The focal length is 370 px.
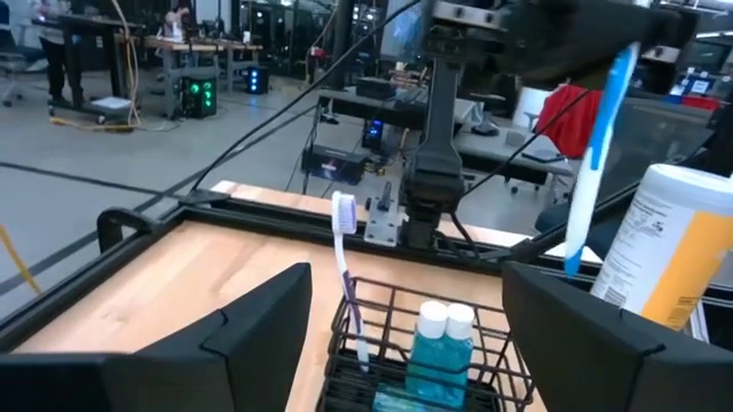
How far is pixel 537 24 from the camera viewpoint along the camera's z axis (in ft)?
0.711

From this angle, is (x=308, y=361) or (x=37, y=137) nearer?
(x=308, y=361)

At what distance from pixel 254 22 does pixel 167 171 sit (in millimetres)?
3209

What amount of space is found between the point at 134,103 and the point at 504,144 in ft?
13.259

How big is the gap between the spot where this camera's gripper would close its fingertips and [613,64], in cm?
17.3

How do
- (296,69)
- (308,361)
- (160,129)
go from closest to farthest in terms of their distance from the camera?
1. (308,361)
2. (160,129)
3. (296,69)

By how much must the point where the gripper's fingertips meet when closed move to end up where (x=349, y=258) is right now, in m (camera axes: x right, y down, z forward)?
(-0.039, 0.052, 0.436)

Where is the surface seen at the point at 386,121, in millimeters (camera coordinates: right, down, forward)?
(51, -264, 1113)

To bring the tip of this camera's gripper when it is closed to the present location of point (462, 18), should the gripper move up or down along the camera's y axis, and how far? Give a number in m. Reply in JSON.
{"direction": "up", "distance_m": 0.138}

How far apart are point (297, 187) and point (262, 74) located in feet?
10.276

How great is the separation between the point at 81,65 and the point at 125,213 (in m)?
4.495

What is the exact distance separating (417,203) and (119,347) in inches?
15.59

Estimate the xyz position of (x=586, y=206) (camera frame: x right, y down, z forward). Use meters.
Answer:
(0.113, -0.002, 0.191)

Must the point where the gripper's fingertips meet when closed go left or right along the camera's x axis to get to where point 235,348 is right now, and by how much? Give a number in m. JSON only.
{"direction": "left", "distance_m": 0.032}

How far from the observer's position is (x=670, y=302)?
43.7 centimetres

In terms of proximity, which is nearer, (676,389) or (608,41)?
(676,389)

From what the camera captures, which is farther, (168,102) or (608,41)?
(168,102)

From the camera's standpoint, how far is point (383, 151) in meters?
3.629

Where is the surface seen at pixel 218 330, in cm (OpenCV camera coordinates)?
(-2.7, 2.2, 6.6)

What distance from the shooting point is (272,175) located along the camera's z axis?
3.167 metres

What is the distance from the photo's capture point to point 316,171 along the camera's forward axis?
3.295 metres

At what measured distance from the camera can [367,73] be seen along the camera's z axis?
1.181 meters

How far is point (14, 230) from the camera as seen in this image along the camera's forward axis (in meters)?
1.943

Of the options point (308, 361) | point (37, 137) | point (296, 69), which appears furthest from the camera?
point (296, 69)

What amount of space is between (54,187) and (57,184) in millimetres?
30

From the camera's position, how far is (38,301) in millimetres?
350

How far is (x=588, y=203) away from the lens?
0.191 meters
